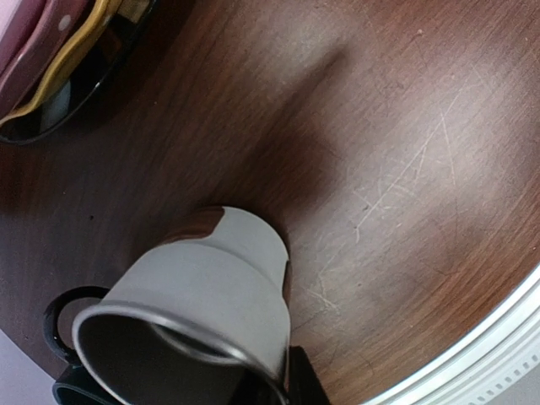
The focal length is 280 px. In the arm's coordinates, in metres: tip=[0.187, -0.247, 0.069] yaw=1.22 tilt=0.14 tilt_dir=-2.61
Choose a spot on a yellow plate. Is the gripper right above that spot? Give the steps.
Yellow plate: at (87, 35)
Going straight down, the gripper lands at: (293, 268)
Offset right in the picture ≈ -0.080 m
Offset up in the picture ≈ 0.120 m
Picture right, in the arm's axes = (cos(yaw), sin(yaw)) = (cos(1.22), sin(1.22)) = (0.344, 0.939)
Picture up, in the arm's axes = (-sin(yaw), cos(yaw)) = (-0.939, 0.344)
Move = offset right · picture right + offset up · picture up = -0.080 · (0.344, 0.939) + 0.120 · (-0.939, 0.344) = (-0.140, -0.034) m
Target = tip + move = (0.187, -0.247) + (-0.140, -0.034) = (0.047, -0.281) m
Distance to move = √((-0.140)² + (-0.034)²) = 0.144 m
Lined up (within 0.02 m)? 0.144 ≥ 0.02, so no
